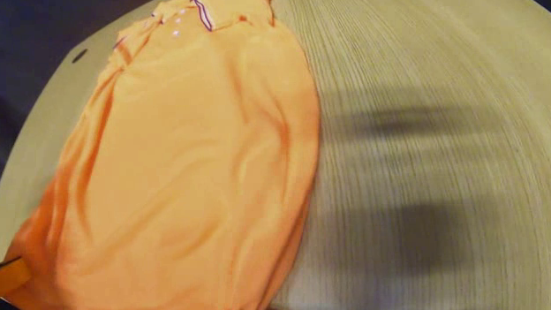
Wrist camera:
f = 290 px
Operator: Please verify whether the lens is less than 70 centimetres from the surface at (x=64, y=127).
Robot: Yep
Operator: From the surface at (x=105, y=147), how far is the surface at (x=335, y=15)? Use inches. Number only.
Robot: 11.0
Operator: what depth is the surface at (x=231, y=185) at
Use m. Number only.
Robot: 0.174
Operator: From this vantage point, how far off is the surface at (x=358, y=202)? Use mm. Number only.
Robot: 151
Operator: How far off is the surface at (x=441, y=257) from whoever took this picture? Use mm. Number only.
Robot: 119
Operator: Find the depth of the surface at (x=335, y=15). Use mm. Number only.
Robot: 261
